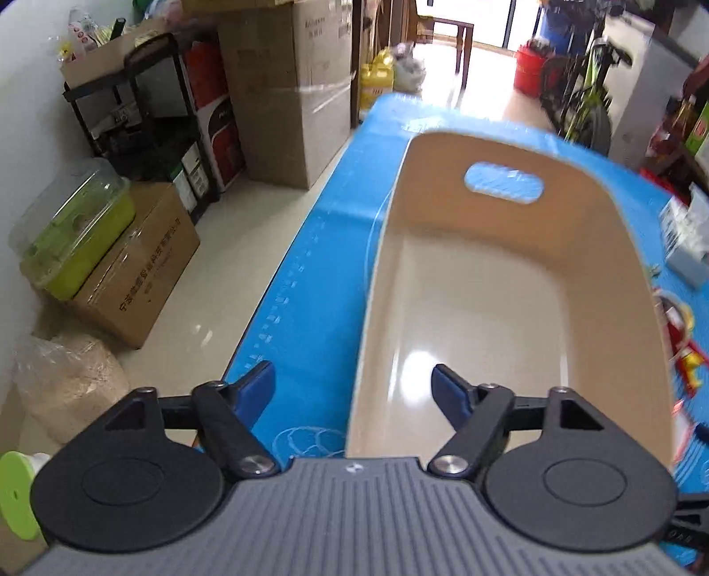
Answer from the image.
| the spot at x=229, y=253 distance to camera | 888 mm. |
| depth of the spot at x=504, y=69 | 1913 mm. |
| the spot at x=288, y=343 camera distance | 268 mm. |
